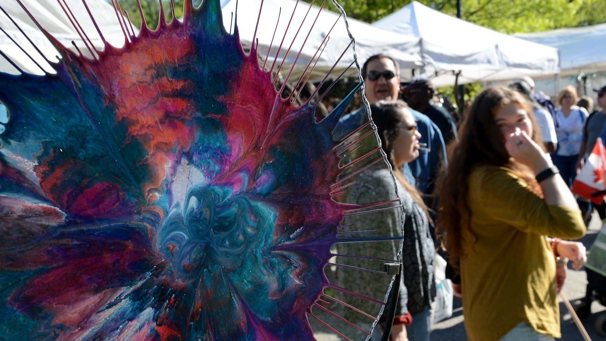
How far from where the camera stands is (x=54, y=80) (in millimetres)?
705

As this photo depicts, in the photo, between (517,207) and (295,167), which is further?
(517,207)

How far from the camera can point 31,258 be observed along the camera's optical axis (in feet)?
2.24

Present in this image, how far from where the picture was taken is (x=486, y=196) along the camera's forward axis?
2.28 metres

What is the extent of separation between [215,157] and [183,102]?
84mm

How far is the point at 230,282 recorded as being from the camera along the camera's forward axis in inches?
31.9

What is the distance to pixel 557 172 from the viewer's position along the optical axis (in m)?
2.26

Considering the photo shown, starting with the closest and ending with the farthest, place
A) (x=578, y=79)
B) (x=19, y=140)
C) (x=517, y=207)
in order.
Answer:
(x=19, y=140) → (x=517, y=207) → (x=578, y=79)

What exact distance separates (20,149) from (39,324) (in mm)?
210

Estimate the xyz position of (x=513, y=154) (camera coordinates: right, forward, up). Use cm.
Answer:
(85, 228, 7)

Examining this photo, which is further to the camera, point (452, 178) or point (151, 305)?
point (452, 178)

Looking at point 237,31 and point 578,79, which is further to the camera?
point 578,79

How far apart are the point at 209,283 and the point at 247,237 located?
0.08 meters

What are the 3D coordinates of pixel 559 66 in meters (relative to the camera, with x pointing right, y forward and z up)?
(4.56, 10.00, 1.85)

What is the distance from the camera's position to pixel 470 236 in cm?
238

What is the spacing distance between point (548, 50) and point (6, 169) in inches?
394

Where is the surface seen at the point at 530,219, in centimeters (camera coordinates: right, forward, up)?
(86, 212, -18)

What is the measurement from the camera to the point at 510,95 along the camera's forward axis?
2.46 meters

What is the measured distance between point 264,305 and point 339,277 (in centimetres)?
14

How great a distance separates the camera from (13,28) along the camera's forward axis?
0.80m

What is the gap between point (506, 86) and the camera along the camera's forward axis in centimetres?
263

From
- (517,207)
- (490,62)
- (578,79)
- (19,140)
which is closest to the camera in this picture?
(19,140)

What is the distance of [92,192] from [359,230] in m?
0.42
